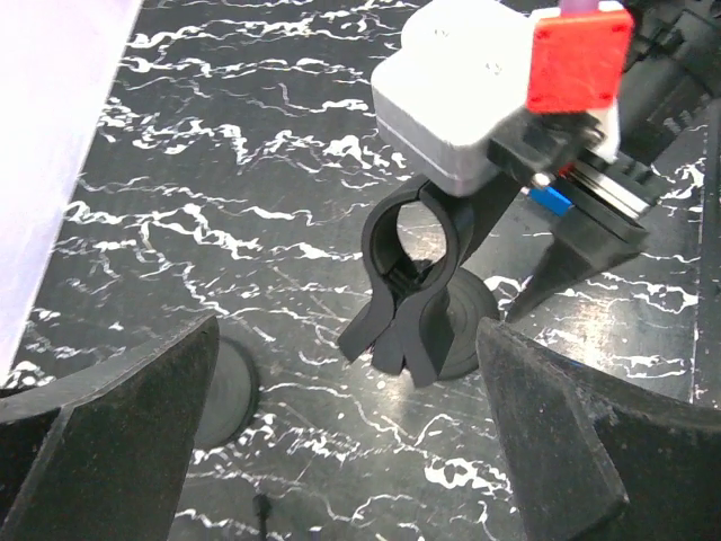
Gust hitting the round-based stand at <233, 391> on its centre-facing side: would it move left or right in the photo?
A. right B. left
B
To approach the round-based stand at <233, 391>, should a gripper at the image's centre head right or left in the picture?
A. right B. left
B
